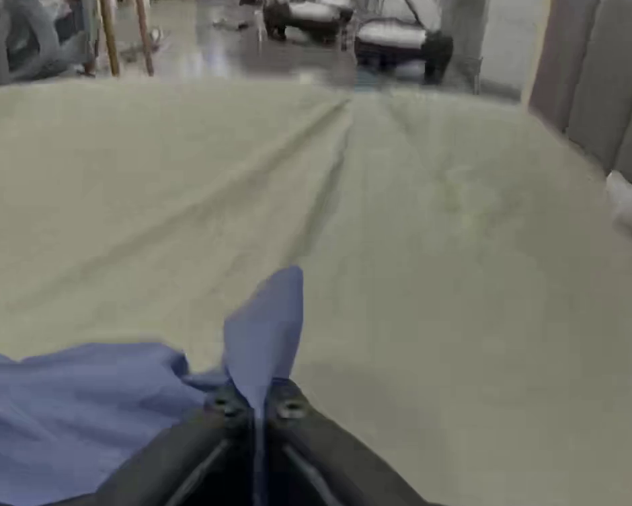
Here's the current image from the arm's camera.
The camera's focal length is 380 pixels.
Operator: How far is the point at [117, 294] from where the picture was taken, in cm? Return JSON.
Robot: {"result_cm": 28.6}
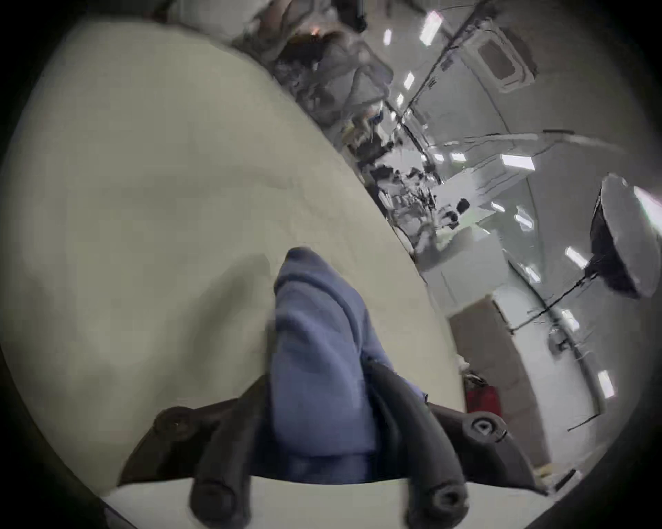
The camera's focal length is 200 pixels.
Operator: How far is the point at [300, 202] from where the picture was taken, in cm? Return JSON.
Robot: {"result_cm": 26.8}
